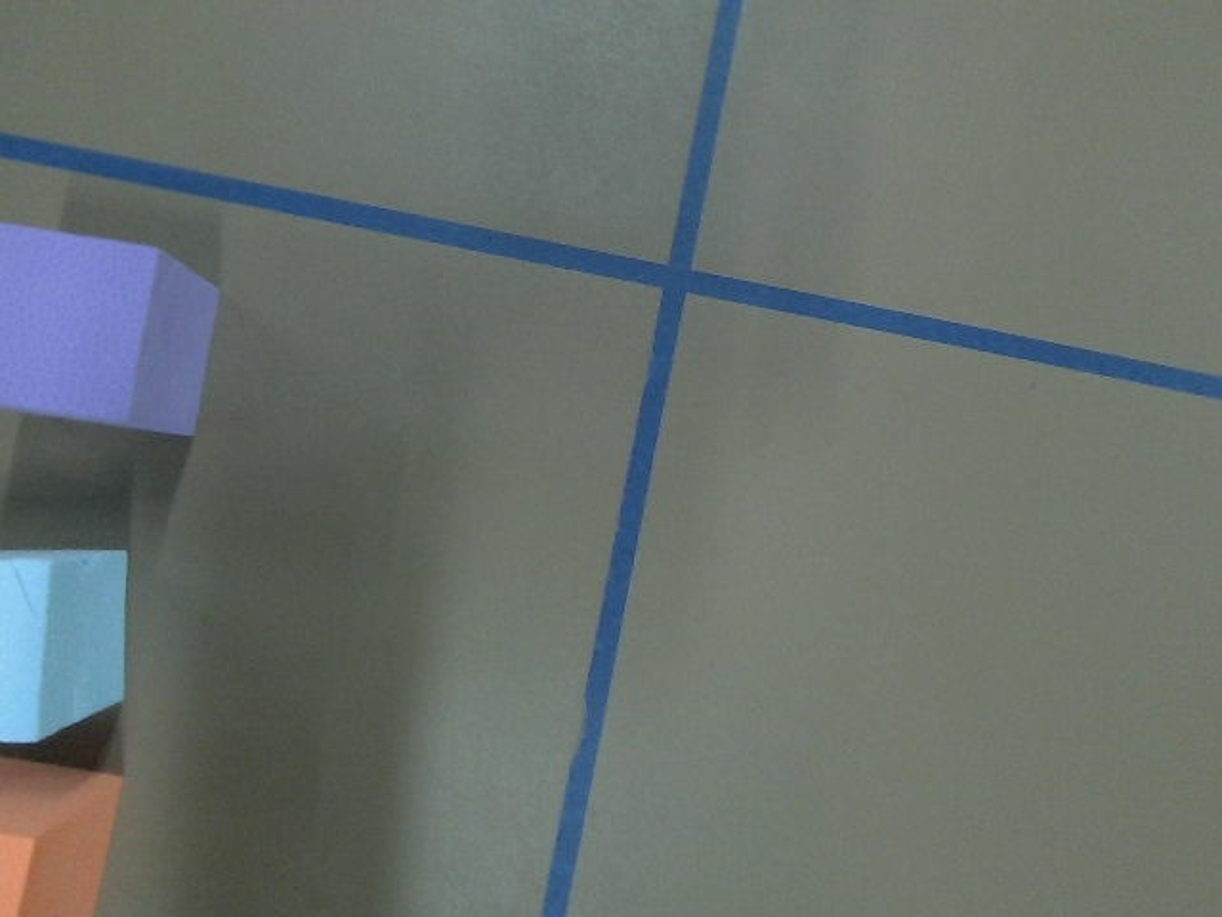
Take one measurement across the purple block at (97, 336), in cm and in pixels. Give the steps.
Real size ~ 5.9 cm
Endpoints: (85, 419), (113, 241)
Size in pixels = sqrt((113 - 85)**2 + (419 - 241)**2) = 180 px
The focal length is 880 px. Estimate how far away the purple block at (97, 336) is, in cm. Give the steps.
Distance = focal length * real size / size in pixels = 880 * 5.9 / 180 = 28.8 cm
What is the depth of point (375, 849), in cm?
34.9
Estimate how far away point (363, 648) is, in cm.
35.1
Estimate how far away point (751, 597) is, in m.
0.367
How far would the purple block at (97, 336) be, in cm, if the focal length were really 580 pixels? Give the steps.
Distance = focal length * real size / size in pixels = 580 * 5.9 / 180 = 19.0 cm
